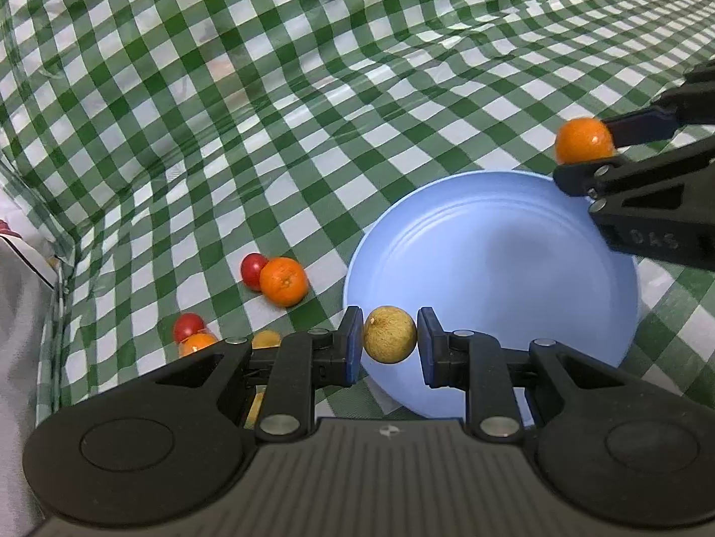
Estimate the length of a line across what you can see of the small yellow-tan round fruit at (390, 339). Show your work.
Real size ≈ 2.4 cm
Opposite edges: (390, 306), (390, 364)
Size in the image = 364 − 306 = 58 px
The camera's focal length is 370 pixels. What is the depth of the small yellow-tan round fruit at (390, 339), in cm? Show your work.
Depth = focal length × real size ÷ size in the image = 370 × 2.4 ÷ 58 = 15.3 cm
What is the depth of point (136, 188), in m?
0.45
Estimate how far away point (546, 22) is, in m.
0.52
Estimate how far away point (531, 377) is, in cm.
8.9
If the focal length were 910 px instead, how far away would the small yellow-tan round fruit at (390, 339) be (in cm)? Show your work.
Depth = focal length × real size ÷ size in the image = 910 × 2.4 ÷ 58 = 37.7 cm
